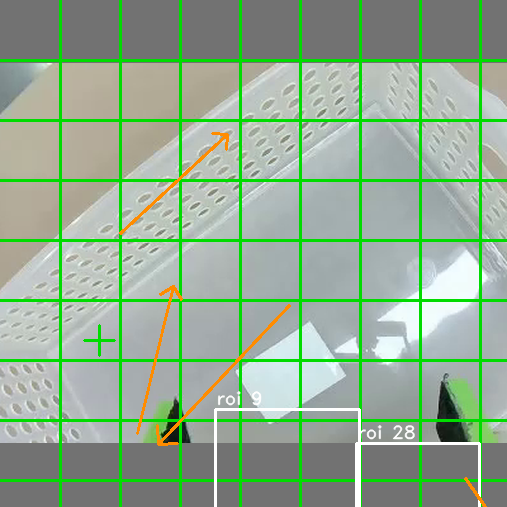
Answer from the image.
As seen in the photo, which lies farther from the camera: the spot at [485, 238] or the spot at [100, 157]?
the spot at [100, 157]
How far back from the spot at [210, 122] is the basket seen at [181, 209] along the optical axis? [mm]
45 millimeters
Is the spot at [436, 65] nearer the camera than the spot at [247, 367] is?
yes
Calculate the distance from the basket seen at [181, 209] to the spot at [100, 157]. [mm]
89 millimeters
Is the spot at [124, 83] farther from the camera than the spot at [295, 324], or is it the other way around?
the spot at [124, 83]
